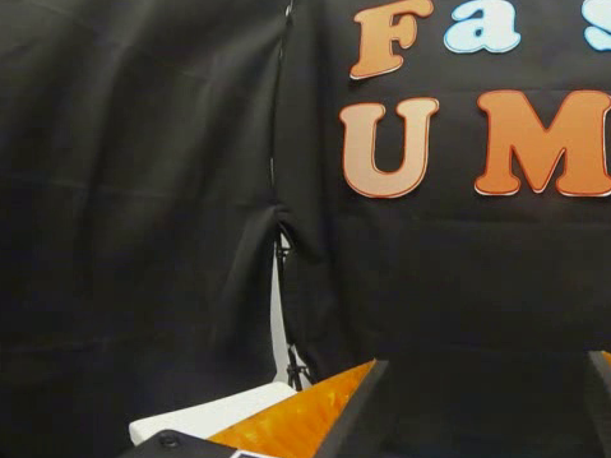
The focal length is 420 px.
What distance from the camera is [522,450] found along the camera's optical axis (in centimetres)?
98.3

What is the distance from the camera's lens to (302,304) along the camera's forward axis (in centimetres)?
141.7

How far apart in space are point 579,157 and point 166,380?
1.320m

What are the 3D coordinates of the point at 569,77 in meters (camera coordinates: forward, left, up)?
(0.870, -0.665, 0.471)

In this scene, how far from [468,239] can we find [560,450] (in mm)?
798

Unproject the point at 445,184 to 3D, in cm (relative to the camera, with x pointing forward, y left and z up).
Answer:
(106.5, -37.2, 13.7)

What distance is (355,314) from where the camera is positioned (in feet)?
4.179

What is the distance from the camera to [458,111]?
1042 mm

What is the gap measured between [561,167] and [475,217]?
0.273m

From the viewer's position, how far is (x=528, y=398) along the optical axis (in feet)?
3.138

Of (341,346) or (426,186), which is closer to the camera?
(426,186)

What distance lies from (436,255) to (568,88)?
63.6 cm

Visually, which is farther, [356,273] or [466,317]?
[356,273]

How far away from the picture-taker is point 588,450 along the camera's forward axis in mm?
856

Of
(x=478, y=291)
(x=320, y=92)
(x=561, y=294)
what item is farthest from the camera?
(x=320, y=92)

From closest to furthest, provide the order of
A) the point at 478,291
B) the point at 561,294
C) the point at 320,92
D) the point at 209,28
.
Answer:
the point at 561,294, the point at 478,291, the point at 209,28, the point at 320,92

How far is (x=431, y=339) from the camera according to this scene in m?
1.114

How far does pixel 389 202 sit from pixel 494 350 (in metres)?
0.557

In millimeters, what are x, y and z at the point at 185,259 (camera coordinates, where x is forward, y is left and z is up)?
(1174, 355, -101)

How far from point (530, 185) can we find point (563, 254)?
0.222 metres

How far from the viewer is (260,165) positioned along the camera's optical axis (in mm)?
1365

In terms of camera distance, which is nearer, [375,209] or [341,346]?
[375,209]

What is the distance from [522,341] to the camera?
956mm
